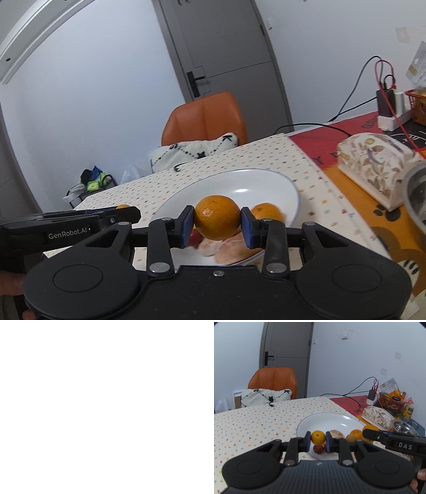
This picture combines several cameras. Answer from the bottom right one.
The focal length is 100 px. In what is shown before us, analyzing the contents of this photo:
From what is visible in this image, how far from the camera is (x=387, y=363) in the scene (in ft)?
1.95

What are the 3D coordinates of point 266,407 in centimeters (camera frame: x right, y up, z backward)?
(-24.4, 1.6, -41.1)

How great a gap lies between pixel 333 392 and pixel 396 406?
844 mm

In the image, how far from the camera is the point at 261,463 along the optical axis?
0.05 m

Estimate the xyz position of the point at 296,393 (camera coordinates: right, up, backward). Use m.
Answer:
(-0.192, 0.145, -0.799)

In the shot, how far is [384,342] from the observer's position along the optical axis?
1.768 feet

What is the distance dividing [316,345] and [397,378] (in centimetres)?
131.2

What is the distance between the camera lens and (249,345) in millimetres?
957

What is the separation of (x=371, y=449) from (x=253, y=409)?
456 millimetres

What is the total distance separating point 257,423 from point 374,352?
3.197 ft

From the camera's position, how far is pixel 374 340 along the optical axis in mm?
613

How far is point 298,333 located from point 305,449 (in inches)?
71.21

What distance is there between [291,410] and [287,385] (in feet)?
1.57

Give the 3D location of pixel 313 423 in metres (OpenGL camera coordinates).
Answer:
(-0.016, -0.041, -0.298)

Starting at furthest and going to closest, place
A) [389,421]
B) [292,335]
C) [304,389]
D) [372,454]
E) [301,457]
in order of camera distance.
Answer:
1. [304,389]
2. [292,335]
3. [389,421]
4. [301,457]
5. [372,454]

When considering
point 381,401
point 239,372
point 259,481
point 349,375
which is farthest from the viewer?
point 239,372

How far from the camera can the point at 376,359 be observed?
2.177ft

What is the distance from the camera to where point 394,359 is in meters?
0.52

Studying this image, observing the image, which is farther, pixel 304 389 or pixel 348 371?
pixel 304 389

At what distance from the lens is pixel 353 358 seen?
34.52 inches

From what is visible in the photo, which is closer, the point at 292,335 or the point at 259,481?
the point at 259,481

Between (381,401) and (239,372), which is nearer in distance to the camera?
(381,401)

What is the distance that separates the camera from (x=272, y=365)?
132.4 cm
